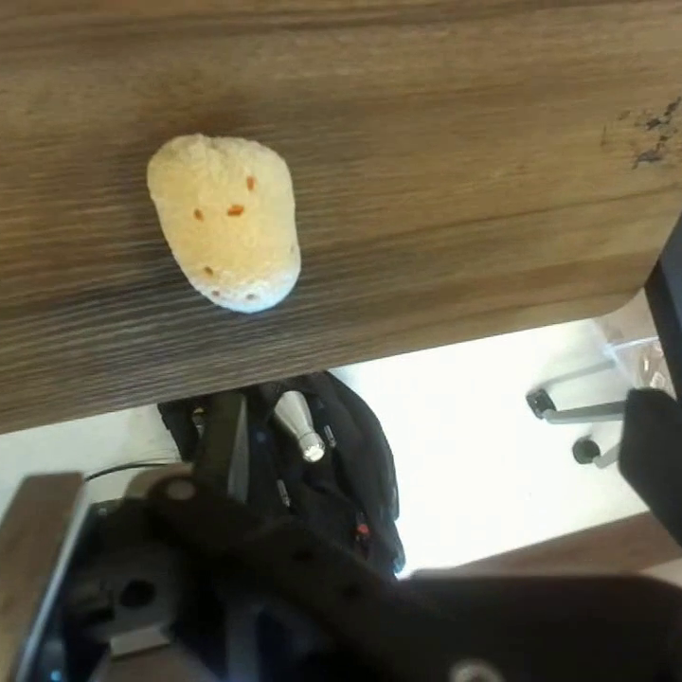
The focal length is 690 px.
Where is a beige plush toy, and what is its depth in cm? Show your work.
Position in the image: (220, 186)
Endpoints: (213, 137), (238, 311)
Span in the image = sqrt((238 - 213)**2 + (311 - 137)**2) = 176 px
Physical span ~ 4.9 cm
Depth = focal length * physical span / span in the image = 690 * 4.9 / 176 = 19.2 cm
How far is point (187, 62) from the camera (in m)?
0.18
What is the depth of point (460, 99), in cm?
21.2
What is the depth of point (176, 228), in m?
0.19
